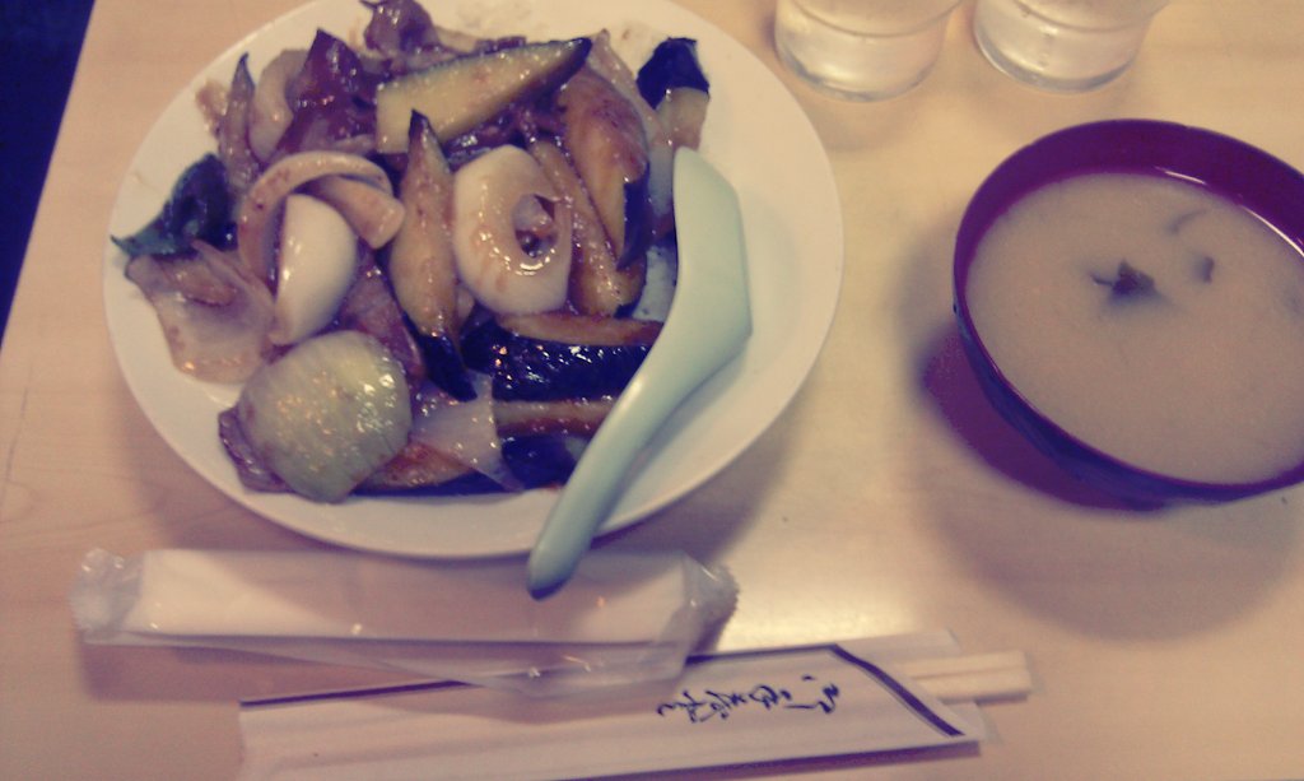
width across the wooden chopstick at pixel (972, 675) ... 1.3 cm
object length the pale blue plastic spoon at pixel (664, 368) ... 12.3 cm
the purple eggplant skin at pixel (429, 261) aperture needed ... 1.9 cm
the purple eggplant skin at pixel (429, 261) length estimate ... 8.3 cm
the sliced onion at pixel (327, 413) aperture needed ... 4.6 cm
